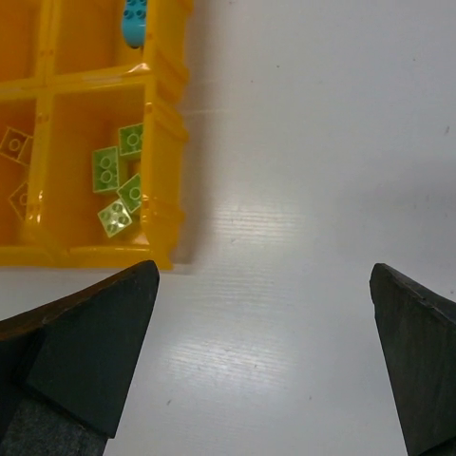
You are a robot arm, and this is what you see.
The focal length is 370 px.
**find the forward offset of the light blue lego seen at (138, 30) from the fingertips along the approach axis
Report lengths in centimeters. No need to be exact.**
~33 cm

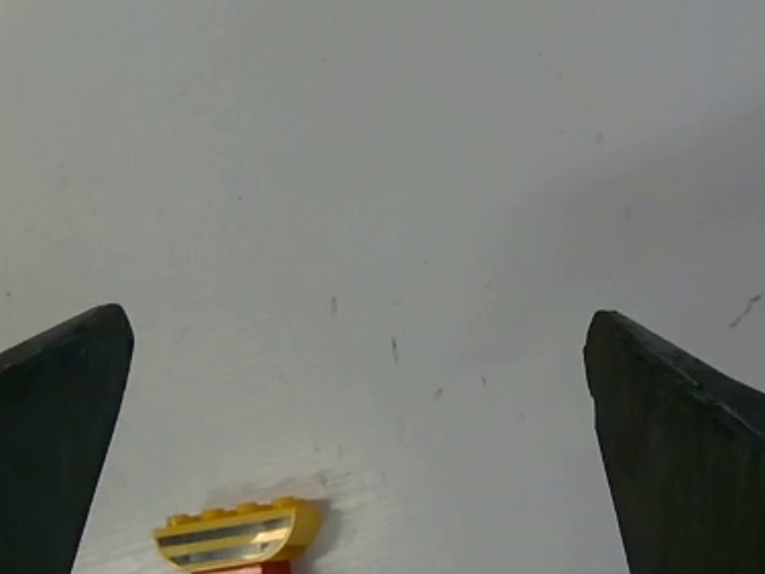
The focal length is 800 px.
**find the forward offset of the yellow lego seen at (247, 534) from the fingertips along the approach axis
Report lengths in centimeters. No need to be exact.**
~3 cm

